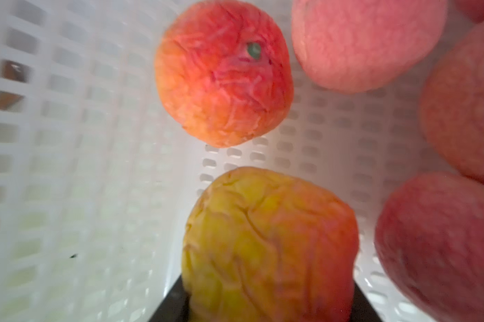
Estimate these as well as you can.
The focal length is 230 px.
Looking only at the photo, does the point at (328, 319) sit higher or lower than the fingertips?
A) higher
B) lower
B)
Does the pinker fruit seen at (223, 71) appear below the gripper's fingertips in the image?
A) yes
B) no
B)
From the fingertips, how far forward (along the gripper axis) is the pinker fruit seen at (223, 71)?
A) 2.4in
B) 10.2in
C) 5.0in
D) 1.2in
D)
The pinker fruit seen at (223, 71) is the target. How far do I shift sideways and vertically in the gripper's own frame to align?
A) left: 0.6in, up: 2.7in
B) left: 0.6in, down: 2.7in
A)
